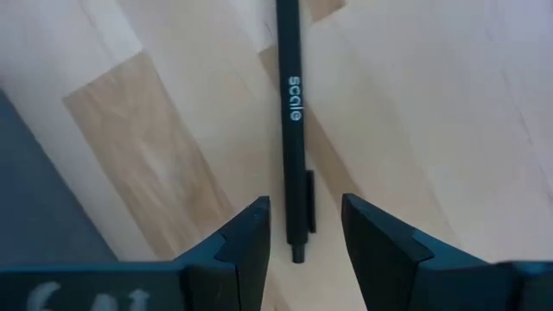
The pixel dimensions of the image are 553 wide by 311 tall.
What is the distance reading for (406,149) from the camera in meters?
0.13

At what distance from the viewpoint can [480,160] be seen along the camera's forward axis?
128 mm

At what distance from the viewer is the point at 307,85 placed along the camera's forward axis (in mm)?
126

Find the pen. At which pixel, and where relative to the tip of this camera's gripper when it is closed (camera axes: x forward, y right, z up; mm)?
[294,121], offset (14, -4, 35)

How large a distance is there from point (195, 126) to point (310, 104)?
0.05m

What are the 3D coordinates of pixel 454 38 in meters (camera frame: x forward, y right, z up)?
(0.122, 0.077, 0.053)

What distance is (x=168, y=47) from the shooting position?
0.413 ft

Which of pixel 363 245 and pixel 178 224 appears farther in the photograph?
pixel 178 224

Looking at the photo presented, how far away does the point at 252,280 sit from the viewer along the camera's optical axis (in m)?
0.07

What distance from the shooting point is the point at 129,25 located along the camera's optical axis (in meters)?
0.12

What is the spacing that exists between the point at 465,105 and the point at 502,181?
4.0 cm

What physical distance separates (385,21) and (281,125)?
0.07 meters

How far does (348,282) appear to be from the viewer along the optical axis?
13.8 cm

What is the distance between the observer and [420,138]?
5.03 inches

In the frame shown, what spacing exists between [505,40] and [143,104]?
165 mm

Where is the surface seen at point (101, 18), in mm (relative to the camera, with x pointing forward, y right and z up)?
(125, -80, 63)

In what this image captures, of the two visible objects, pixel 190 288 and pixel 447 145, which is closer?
pixel 190 288

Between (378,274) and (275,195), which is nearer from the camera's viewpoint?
(378,274)
